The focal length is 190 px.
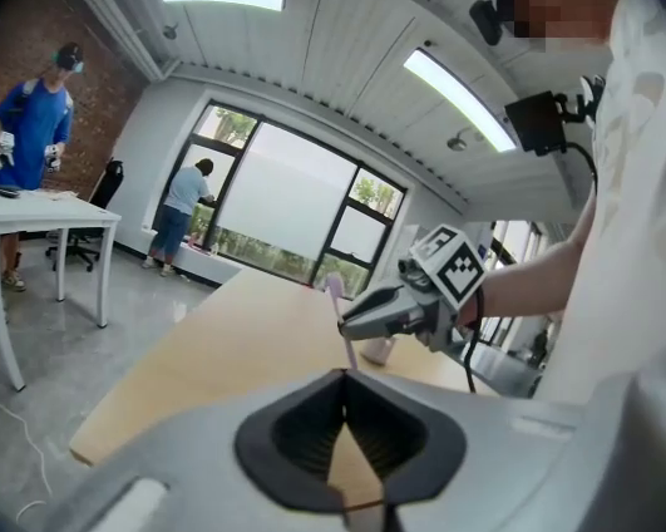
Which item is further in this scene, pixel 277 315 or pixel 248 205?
pixel 248 205

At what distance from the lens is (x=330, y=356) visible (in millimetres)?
429

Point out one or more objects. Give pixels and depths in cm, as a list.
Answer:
- cup (379, 350): 46.4 cm

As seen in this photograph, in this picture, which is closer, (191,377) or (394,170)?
(191,377)

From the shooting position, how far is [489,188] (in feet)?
7.434

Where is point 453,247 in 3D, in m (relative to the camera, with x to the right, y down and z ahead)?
(0.131, -0.021, 0.185)

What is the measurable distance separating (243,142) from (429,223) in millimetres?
3122

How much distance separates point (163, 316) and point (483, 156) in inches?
146.12

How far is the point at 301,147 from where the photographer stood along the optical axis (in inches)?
100.39

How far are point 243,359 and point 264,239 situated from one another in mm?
2546

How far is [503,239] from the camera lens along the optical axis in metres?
3.758

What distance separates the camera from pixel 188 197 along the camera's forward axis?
1.826m

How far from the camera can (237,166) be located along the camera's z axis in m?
2.325

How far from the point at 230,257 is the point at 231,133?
5.991ft

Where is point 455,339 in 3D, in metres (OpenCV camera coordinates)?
(0.180, 0.106, 0.236)

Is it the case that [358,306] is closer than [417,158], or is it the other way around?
[358,306]

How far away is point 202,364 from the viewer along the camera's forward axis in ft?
0.774

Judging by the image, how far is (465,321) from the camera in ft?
0.728
